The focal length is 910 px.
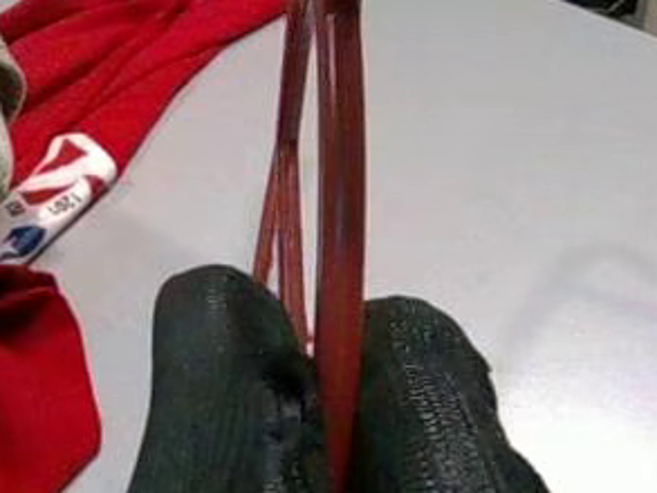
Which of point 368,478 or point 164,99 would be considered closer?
point 368,478

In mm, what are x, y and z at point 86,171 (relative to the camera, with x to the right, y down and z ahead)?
(-97, -30, 358)

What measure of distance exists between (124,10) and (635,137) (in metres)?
0.269

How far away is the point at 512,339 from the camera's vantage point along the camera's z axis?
0.915 feet

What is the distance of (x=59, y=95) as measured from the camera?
1.383 feet

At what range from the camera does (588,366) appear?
0.269 m

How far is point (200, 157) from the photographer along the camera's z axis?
384mm

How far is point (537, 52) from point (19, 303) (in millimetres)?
329

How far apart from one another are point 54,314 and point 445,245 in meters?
0.138

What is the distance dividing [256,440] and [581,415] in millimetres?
204

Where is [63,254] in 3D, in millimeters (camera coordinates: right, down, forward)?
(-95, 3, 321)

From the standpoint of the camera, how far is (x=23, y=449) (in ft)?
0.718

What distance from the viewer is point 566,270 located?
311mm

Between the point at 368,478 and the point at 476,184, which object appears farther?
the point at 476,184

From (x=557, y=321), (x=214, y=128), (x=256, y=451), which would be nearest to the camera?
(x=256, y=451)

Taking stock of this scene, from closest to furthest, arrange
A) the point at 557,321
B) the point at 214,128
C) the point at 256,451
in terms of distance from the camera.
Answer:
the point at 256,451 → the point at 557,321 → the point at 214,128

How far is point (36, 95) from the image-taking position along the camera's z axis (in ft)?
1.350

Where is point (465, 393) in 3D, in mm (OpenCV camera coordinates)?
(11, 11, 72)

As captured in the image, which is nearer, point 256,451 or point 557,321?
point 256,451

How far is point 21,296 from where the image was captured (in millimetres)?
259

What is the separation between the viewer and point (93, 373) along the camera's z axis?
25.7 centimetres

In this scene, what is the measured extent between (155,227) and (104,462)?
12.7 centimetres
